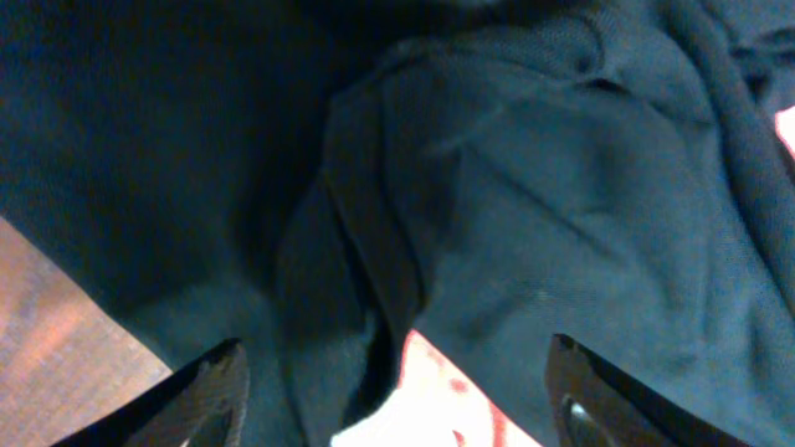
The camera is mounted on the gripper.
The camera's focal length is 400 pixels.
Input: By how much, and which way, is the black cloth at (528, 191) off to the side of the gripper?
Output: right by 1.8 in
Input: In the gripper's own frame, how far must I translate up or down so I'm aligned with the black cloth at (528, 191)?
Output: up by 0.9 in
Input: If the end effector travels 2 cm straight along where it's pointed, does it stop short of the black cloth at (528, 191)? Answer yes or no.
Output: yes
